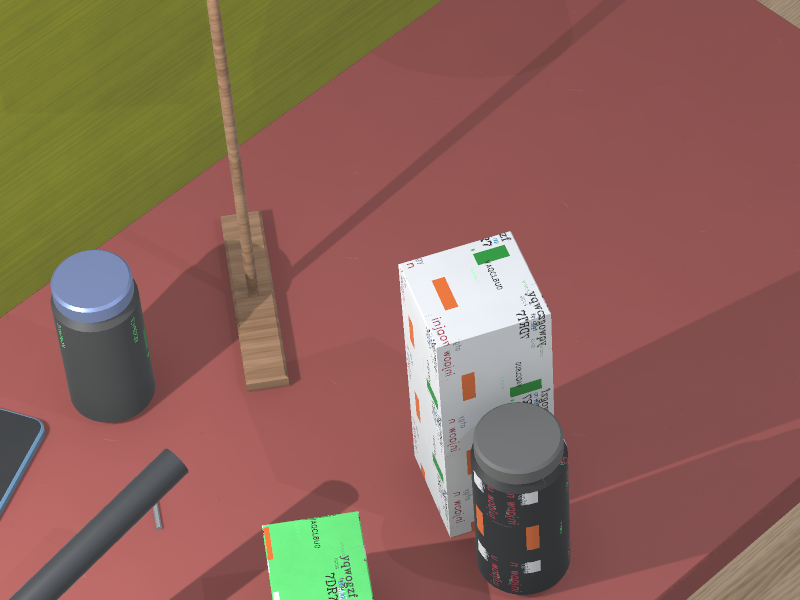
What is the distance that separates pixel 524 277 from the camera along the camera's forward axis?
2.121 metres

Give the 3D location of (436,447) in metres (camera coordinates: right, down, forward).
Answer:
(0.024, 0.098, 2.196)

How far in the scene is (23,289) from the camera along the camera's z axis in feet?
8.974

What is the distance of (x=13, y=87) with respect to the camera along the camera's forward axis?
101.54 inches

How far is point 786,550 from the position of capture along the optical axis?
125.81 inches

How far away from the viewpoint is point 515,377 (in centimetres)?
213.9

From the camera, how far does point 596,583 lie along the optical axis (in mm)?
2217

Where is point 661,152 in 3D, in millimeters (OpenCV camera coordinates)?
(194, -109, 2461)

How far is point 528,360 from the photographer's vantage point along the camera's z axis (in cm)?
213.0

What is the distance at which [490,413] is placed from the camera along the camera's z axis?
7.012 ft

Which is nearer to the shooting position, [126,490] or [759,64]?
[126,490]

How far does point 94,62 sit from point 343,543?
2.053 ft

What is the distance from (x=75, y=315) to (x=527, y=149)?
411 mm

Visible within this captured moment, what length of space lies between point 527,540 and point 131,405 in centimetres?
32.1

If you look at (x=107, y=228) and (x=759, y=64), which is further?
(x=107, y=228)

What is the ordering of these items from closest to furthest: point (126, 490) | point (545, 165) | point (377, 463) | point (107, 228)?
point (126, 490) → point (377, 463) → point (545, 165) → point (107, 228)

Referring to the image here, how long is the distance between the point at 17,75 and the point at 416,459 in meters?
0.507
